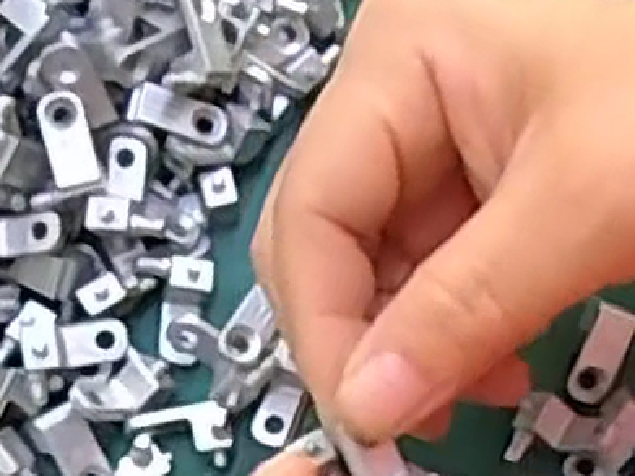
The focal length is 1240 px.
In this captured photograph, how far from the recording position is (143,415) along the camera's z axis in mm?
275

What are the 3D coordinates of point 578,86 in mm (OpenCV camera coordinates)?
(45, -26, 212)

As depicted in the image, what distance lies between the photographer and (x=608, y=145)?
0.683 feet

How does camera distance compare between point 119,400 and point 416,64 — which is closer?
point 416,64

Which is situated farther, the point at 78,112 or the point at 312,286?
the point at 78,112

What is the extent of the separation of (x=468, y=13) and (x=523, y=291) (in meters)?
0.050

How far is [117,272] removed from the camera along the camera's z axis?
28.8 cm

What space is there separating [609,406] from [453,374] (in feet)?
0.265

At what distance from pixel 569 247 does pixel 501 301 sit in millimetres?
15

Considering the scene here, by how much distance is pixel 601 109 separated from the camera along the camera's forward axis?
0.691ft

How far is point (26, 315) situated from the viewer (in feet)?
0.927

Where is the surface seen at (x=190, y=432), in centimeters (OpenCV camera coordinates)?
(-2.8, 4.3, 27.5)

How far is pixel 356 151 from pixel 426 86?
0.054 feet

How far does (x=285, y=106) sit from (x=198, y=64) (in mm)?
28

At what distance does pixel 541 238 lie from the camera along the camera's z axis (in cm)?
20.4

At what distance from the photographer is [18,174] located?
285 mm

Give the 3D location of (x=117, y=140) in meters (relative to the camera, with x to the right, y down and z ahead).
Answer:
(-0.046, -0.022, 0.292)

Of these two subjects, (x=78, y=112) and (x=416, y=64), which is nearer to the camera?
(x=416, y=64)

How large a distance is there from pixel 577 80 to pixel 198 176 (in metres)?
0.113

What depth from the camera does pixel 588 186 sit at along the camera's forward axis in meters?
0.205

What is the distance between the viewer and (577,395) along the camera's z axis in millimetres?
280
